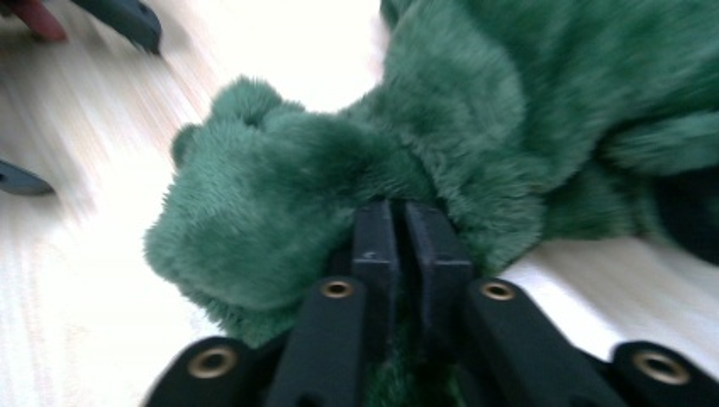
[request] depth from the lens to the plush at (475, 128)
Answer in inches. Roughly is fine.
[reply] 4
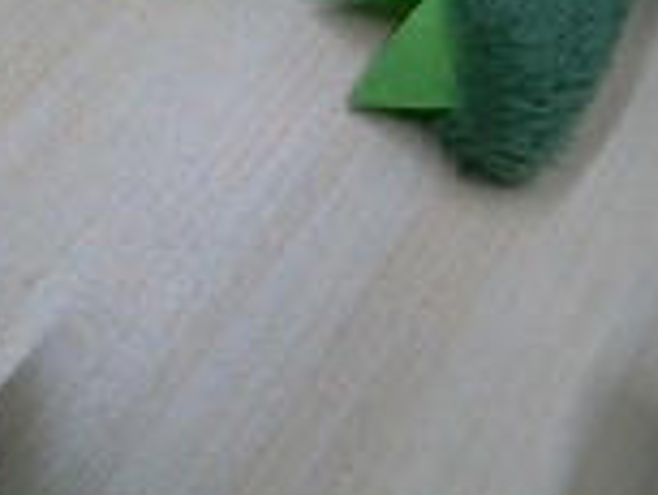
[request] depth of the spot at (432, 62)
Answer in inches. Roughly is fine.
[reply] 5
